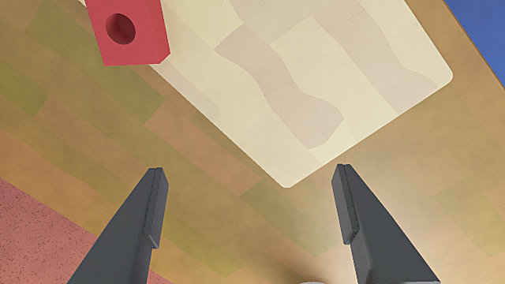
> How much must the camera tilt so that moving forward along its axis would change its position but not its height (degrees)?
59 degrees
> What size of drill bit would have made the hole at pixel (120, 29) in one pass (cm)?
3 cm
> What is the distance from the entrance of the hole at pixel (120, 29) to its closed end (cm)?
3 cm
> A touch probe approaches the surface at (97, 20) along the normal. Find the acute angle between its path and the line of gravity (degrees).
0 degrees
